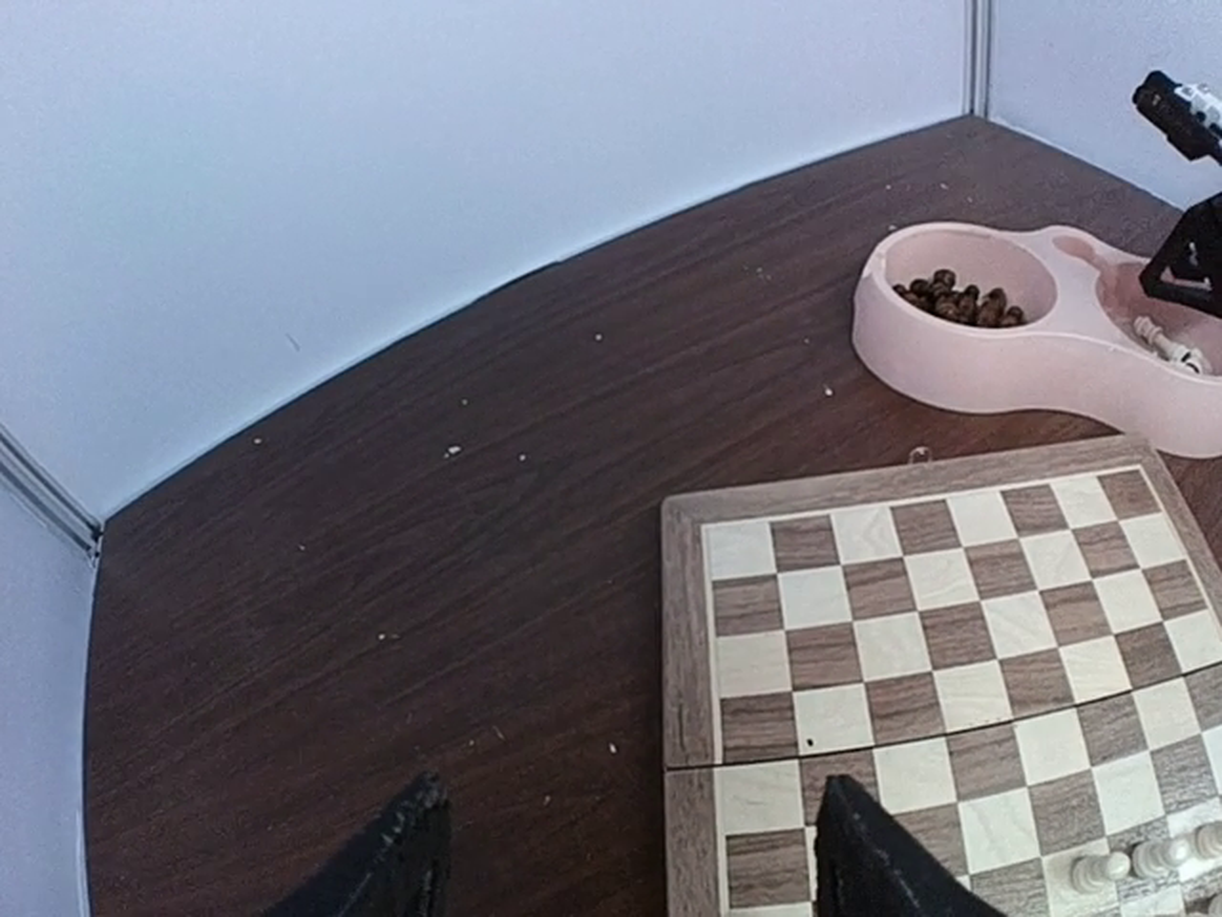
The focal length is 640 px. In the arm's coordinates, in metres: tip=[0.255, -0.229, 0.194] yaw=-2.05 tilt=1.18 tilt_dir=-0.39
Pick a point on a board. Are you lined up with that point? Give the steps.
Board: at (982, 639)
Going straight down, the gripper lands at: (711, 896)
Gap right in the image ≈ 0.124 m
Gap up in the image ≈ 0.093 m
Image right, in the arm's axes = (cos(yaw), sin(yaw)) = (cos(-2.05), sin(-2.05)) = (-0.461, -0.887)
Image up, in the arm's axes = (-sin(yaw), cos(yaw)) = (0.887, -0.461)
Move = gap right · image right + gap up · image up = 0.124 · (-0.461, -0.887) + 0.093 · (0.887, -0.461) = (0.025, -0.153) m
Goal = tip + move = (0.255, -0.229) + (0.025, -0.153) = (0.280, -0.382) m
Length of the move = √(0.025² + (-0.153)²) = 0.155 m
Lined up (within 0.02 m)? 0.155 ≥ 0.02, so no
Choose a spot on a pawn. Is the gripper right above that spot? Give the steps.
Pawn: at (1093, 874)
Going straight down, the gripper lands at: (711, 896)
Gap right in the image ≈ 0.144 m
Gap up in the image ≈ -0.019 m (measured in the arm's xy plane; from this camera angle, the point appears above the landing spot)
Image right, in the arm's axes = (cos(yaw), sin(yaw)) = (cos(-2.05), sin(-2.05)) = (-0.461, -0.887)
Image up, in the arm's axes = (-sin(yaw), cos(yaw)) = (0.887, -0.461)
Move = gap right · image right + gap up · image up = 0.144 · (-0.461, -0.887) + (-0.019) · (0.887, -0.461) = (-0.083, -0.119) m
Goal = tip + move = (0.255, -0.229) + (-0.083, -0.119) = (0.172, -0.348) m
Length of the move = √((-0.083)² + (-0.119)²) = 0.145 m
Lined up (within 0.02 m)? 0.145 ≥ 0.02, so no
